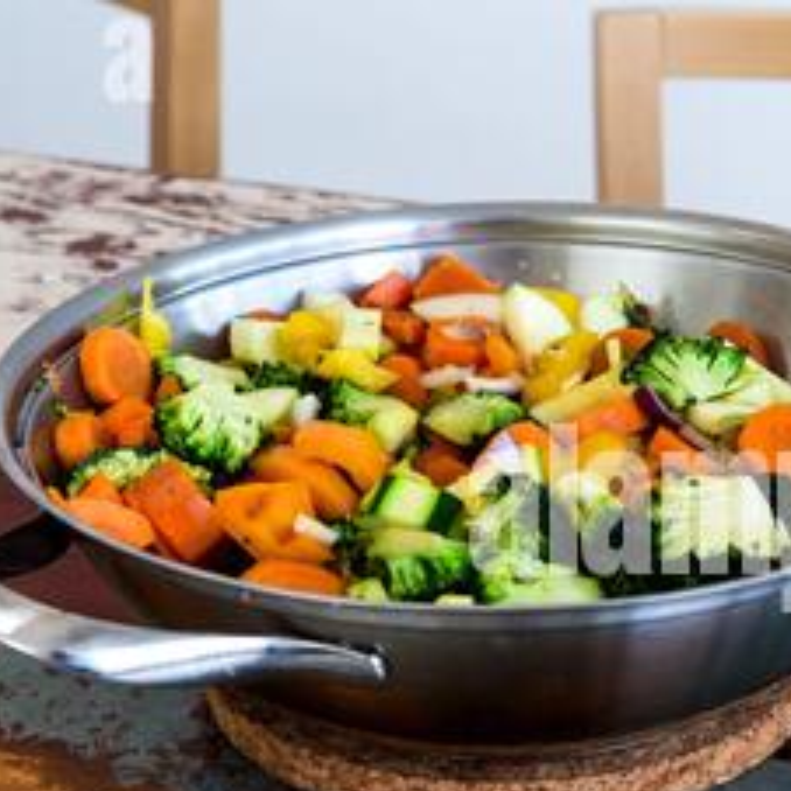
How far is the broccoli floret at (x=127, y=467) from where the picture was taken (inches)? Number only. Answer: 45.4
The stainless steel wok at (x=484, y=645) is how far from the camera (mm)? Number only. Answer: 1033
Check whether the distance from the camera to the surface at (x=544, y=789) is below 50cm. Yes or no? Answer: no
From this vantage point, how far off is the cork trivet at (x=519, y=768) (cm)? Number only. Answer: 112.8
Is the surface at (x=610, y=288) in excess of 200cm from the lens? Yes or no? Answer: no
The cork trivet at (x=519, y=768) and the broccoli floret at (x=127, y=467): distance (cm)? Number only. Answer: 16.4
